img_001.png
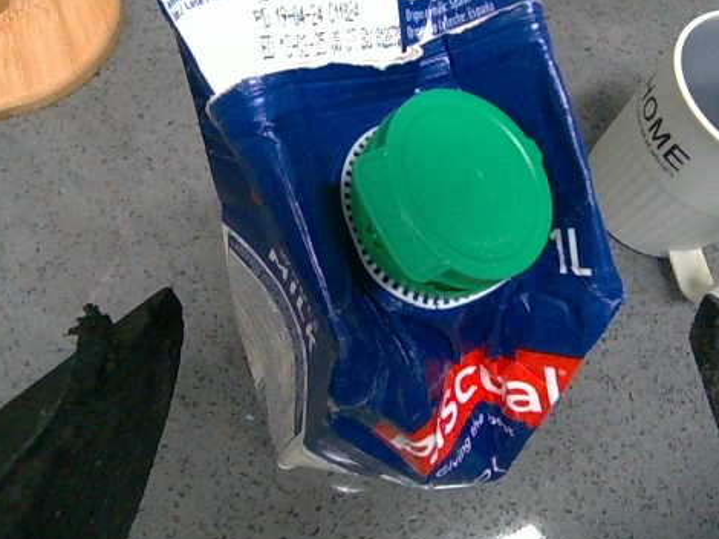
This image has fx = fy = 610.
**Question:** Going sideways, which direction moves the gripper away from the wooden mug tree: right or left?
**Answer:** right

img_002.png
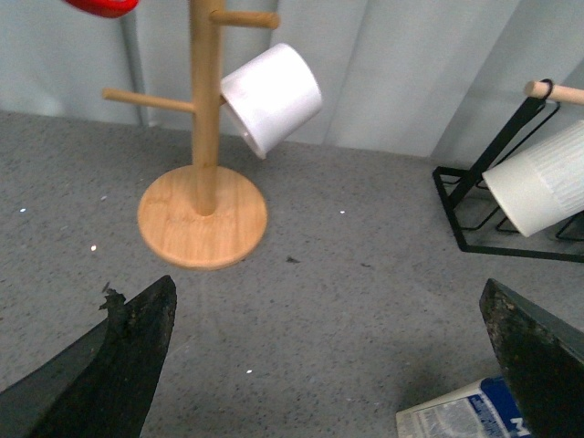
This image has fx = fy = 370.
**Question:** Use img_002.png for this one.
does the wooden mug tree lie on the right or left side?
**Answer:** left

